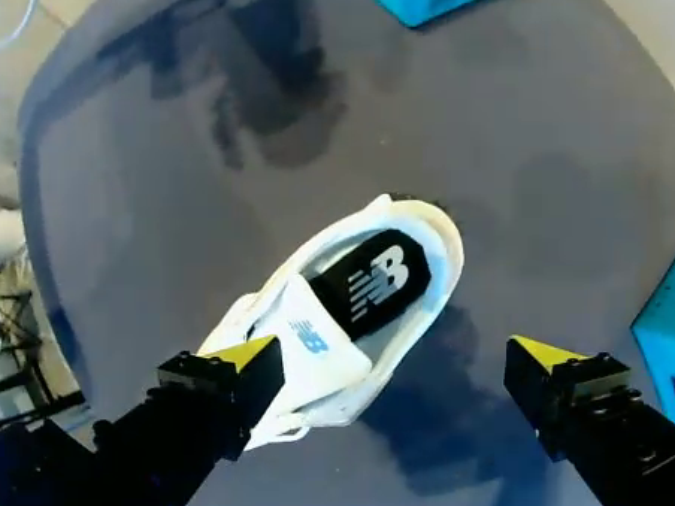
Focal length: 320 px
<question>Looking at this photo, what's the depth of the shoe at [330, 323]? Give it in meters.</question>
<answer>Roughly 0.16 meters.</answer>
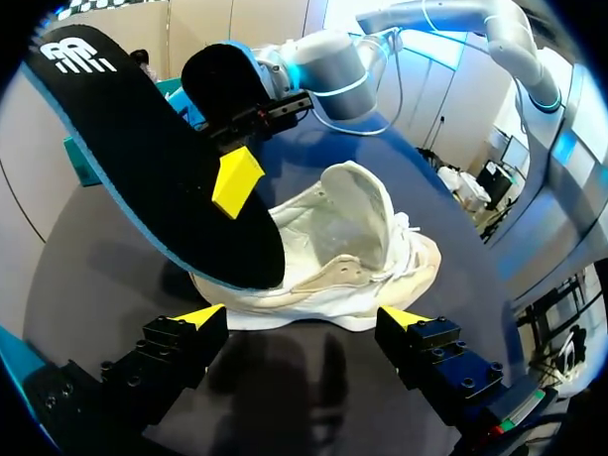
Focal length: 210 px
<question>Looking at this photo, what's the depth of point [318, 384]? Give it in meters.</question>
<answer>Roughly 0.17 meters.</answer>
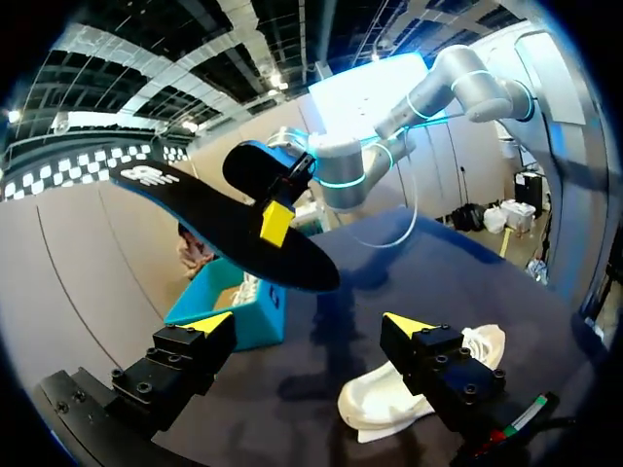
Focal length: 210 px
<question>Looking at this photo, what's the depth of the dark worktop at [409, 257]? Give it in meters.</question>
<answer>Roughly 0.60 meters.</answer>
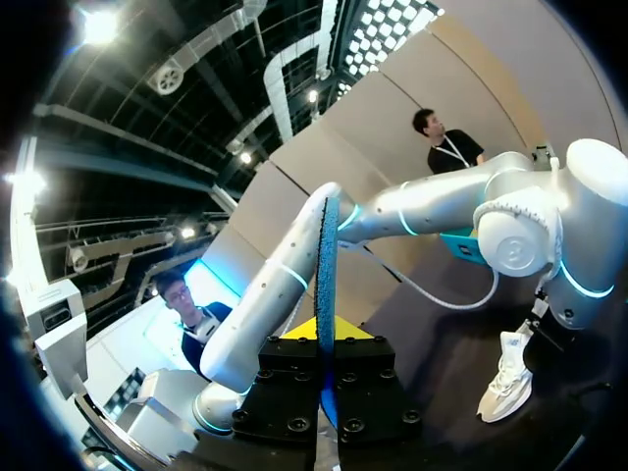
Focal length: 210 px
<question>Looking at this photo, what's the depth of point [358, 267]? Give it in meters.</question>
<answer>Roughly 1.81 meters.</answer>
